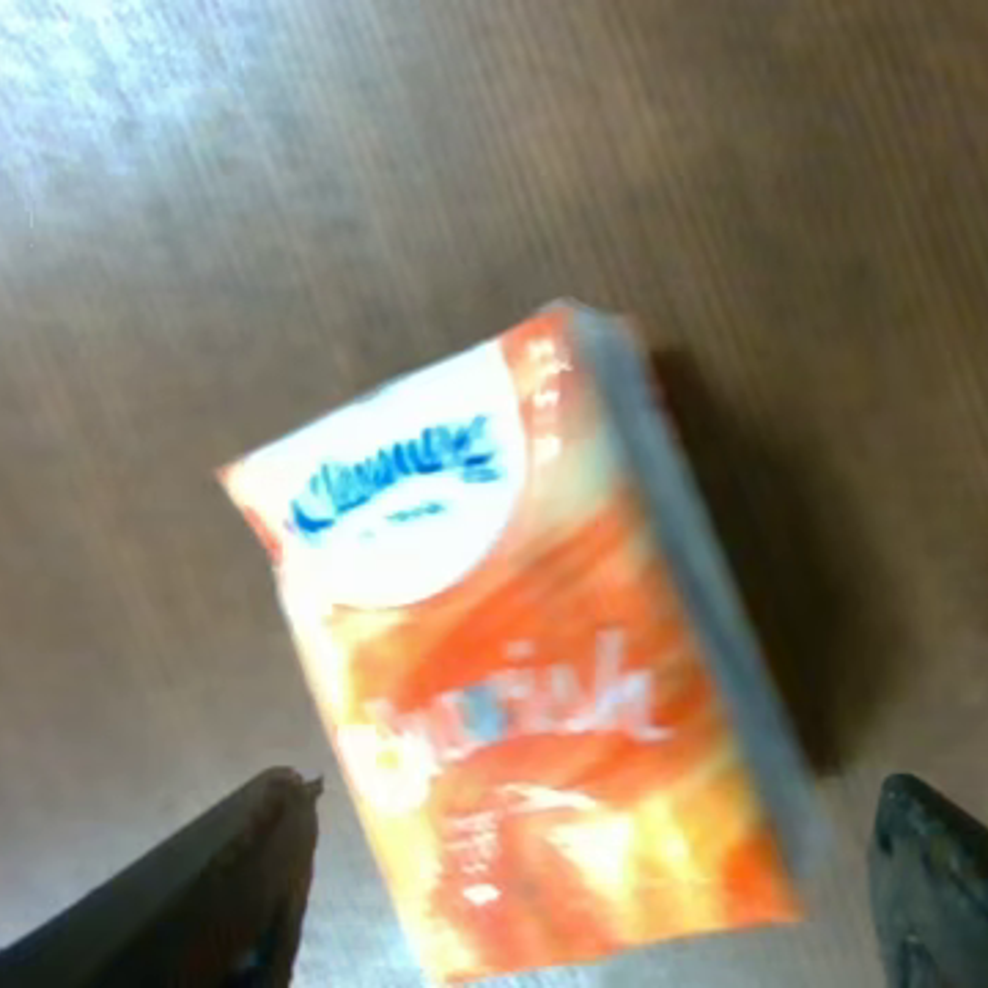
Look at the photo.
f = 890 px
How far ahead of your fingertips is the packet, counting only the way the gripper faces? Approximately 1.0 cm
how far is the packet off the gripper line vertically in the hand cam Up: 0.9 cm
lateral offset of the packet from the gripper fingers? Left: 0.5 cm
